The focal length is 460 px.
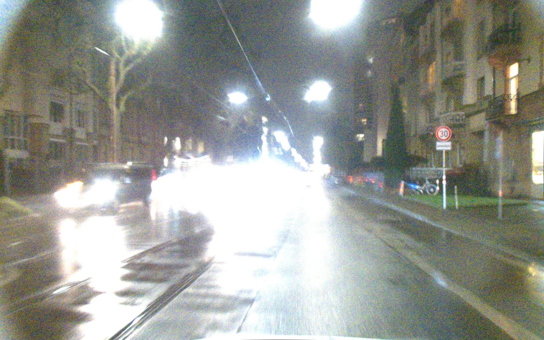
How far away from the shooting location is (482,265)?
8.46 meters

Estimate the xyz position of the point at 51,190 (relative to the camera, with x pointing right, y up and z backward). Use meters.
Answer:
(-13.30, -1.29, -27.02)

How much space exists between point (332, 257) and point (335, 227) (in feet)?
16.3

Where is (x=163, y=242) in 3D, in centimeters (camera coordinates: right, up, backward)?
(-250, -159, -1008)

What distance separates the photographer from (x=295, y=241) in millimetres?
10587

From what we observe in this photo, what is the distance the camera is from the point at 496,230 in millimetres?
13131

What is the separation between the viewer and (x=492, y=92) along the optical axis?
28.2 m

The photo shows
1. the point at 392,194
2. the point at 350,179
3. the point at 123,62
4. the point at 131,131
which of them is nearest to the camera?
the point at 123,62

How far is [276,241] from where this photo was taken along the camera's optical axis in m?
10.5

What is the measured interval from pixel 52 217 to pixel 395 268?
48.4 ft

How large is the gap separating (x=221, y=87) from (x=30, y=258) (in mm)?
29014

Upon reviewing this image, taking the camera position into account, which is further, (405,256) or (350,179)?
(350,179)

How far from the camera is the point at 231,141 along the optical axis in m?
54.9

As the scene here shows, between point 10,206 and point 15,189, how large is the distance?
26.1 feet

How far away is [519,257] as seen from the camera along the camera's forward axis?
955cm

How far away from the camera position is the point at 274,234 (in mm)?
11729

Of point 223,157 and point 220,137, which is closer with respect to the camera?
point 220,137

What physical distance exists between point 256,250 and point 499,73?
77.4 feet

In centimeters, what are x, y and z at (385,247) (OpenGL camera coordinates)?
(239, -168, -1005)

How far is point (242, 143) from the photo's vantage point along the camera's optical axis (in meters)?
73.6

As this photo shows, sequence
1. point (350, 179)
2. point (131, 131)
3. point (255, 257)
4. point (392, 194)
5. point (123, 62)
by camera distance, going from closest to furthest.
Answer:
1. point (255, 257)
2. point (123, 62)
3. point (392, 194)
4. point (131, 131)
5. point (350, 179)

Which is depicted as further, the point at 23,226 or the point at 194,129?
the point at 194,129

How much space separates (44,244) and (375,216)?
37.1 feet
